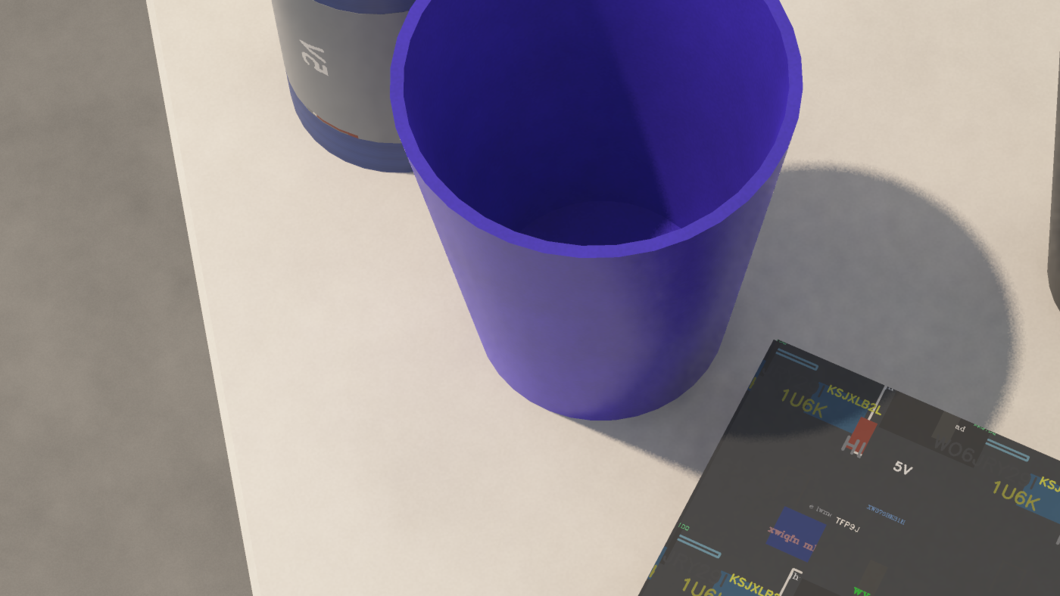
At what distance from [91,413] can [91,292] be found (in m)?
0.066

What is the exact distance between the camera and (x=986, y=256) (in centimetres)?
73.5

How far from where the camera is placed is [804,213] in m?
0.743

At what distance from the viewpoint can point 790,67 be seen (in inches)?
25.04

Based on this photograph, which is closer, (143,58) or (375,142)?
(375,142)

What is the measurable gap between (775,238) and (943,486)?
98 millimetres

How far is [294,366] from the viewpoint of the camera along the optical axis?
2.384 feet

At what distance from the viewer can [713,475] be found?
26.43 inches

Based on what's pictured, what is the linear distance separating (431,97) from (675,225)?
9.9cm

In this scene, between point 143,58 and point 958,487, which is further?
point 143,58

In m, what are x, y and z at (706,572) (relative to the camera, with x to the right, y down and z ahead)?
(0.040, 0.062, 0.660)

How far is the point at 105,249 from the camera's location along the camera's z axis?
144.0 centimetres

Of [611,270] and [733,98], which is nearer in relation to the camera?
[611,270]

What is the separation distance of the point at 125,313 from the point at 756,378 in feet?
2.560

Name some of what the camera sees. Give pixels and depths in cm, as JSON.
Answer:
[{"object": "cup", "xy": [594, 171], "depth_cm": 73.2}]

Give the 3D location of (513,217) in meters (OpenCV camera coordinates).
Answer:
(-0.004, -0.020, 0.732)

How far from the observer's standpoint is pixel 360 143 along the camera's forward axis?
742 mm

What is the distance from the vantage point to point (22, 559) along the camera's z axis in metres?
1.362
